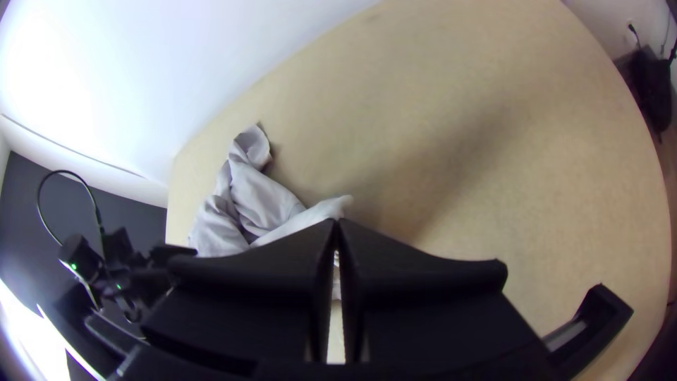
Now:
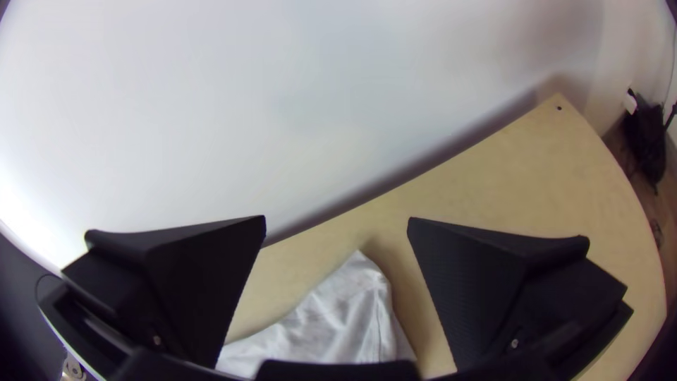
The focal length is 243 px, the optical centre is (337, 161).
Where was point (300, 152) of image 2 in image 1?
out of view
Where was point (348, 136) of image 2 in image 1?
out of view
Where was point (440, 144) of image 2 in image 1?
out of view
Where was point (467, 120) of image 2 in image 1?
out of view
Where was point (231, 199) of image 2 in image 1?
[288, 9]
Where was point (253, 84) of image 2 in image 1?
out of view
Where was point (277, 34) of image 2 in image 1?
out of view
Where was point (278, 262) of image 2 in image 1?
[315, 50]
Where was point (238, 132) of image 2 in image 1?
out of view
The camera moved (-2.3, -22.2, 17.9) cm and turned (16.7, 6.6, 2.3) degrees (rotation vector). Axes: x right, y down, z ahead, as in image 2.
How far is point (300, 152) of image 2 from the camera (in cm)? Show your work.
Match in image 1: out of view, so can't triangulate
Depth ≈ 25.9 cm
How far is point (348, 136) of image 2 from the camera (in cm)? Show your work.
Match in image 1: out of view, so can't triangulate
Depth ≈ 25.7 cm
